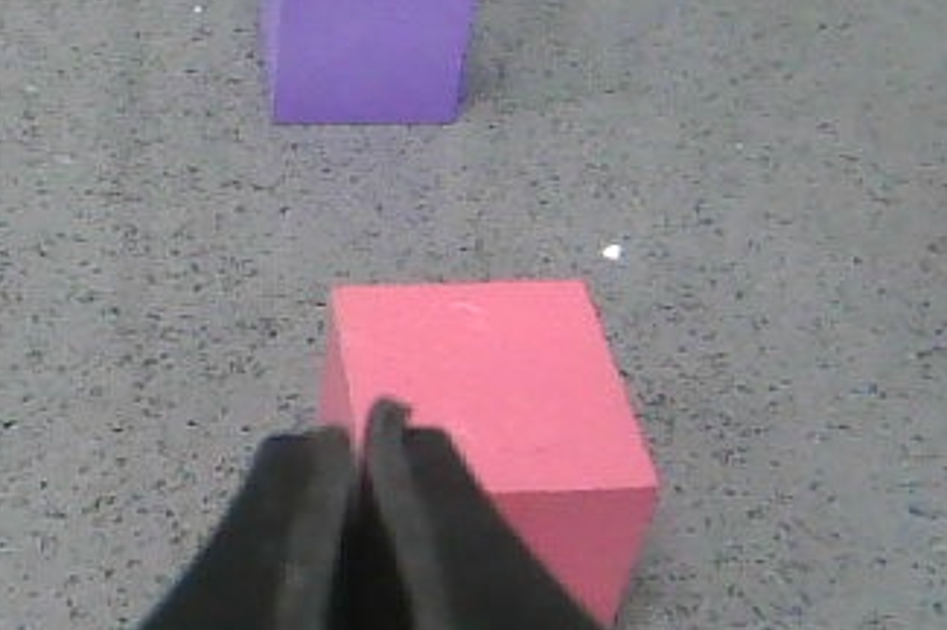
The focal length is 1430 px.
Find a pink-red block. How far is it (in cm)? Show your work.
Position in the image: (496, 360)
Edge pixels: (363, 286), (657, 501)
Size in the image = √((657 - 363)² + (501 - 286)²) = 364 px
Real size ≈ 8.0 cm
Distance from the camera = focal length × real size / size in the image = 1430 × 8.0 / 364 = 31.4 cm
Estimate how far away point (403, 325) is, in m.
0.317
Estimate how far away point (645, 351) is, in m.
0.401
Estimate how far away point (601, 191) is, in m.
0.456
